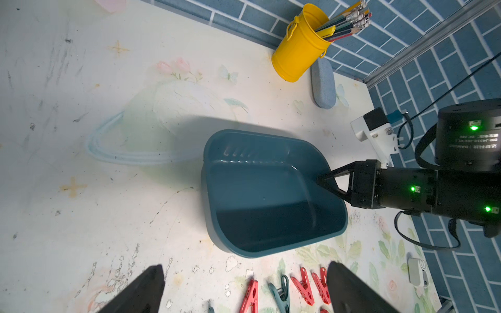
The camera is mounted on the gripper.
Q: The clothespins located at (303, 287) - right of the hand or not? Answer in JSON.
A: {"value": true}
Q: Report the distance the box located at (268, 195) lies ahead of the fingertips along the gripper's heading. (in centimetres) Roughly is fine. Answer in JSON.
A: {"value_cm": 20}
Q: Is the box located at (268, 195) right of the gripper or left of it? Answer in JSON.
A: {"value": "right"}
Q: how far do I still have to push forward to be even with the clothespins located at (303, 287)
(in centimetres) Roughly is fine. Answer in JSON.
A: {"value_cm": 13}
